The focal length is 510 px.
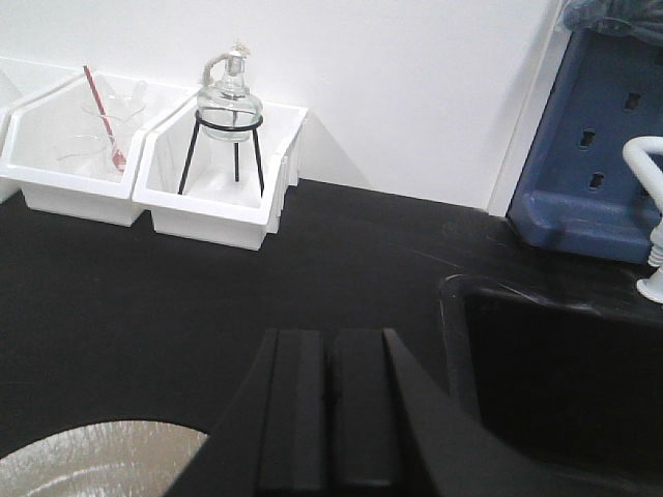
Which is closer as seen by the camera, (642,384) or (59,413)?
(59,413)

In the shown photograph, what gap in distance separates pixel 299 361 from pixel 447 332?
459 millimetres

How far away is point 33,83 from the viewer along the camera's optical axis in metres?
0.762

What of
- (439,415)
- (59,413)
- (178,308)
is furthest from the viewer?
(178,308)

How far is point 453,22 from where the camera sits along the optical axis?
65.4 centimetres

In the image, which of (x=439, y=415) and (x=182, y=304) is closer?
(x=439, y=415)

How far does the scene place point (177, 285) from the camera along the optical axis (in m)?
0.545

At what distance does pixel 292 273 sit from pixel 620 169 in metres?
0.464

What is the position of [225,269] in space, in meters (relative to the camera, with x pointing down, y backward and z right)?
(0.042, -0.577, -0.117)

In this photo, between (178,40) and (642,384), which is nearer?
(642,384)

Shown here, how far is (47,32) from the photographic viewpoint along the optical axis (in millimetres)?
729

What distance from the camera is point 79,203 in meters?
0.610

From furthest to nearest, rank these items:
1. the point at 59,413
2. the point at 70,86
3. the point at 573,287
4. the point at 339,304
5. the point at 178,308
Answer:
the point at 70,86 > the point at 573,287 > the point at 339,304 > the point at 178,308 > the point at 59,413

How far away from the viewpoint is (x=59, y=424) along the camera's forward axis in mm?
395

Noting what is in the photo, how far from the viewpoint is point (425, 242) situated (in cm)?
67.8

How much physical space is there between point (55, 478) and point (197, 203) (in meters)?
0.315

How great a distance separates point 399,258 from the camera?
0.641 m

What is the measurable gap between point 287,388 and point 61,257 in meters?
0.548

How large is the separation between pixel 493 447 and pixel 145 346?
0.445 metres

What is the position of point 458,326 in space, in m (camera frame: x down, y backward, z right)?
(0.100, -0.543, 0.136)

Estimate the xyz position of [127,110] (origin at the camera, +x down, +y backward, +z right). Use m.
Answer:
(-0.175, -0.735, -0.287)

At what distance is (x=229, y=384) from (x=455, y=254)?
34.6 centimetres

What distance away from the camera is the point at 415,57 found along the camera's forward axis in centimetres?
68.2
